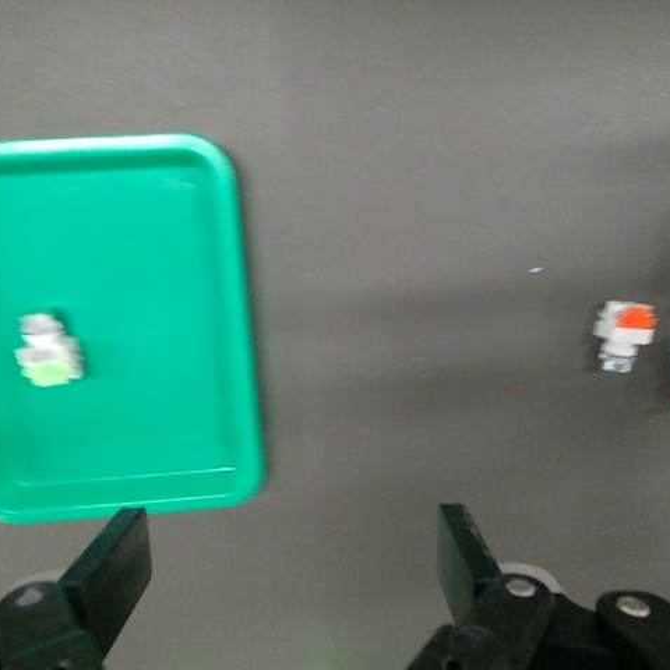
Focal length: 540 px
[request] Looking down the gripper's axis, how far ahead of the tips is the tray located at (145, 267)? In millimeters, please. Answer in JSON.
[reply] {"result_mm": 315}
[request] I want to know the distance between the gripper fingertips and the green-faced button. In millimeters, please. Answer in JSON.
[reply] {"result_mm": 371}
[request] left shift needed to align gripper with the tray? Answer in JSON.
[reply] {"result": true}
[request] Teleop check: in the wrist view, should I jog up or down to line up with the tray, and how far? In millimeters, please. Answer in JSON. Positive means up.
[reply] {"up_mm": 99}
